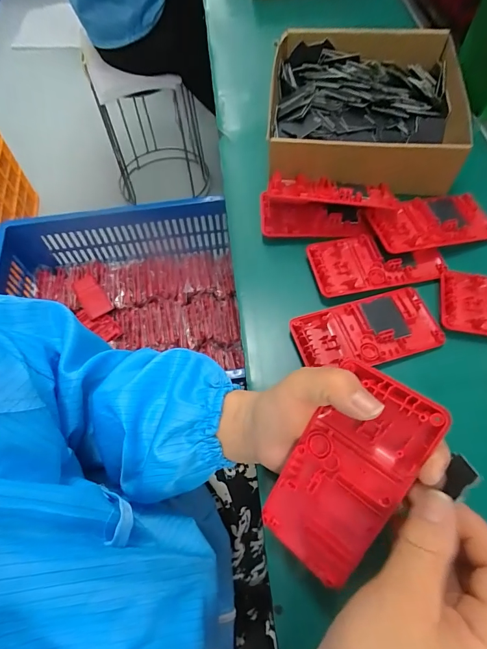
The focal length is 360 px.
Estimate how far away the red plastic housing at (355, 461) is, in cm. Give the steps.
Edge pixels: (403, 384), (302, 564)
Real span ~ 11.5 cm
Span in the image = sqrt((403 - 302)**2 + (564 - 384)**2) = 206 px
Depth = focal length * real span / span in the image = 360 * 11.5 / 206 = 20.1 cm
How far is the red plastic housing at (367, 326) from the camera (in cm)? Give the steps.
Edge pixels: (297, 352), (430, 314)
Real span ~ 11.8 cm
Span in the image = sqrt((430 - 297)**2 + (352 - 314)**2) = 138 px
Depth = focal length * real span / span in the image = 360 * 11.8 / 138 = 30.8 cm
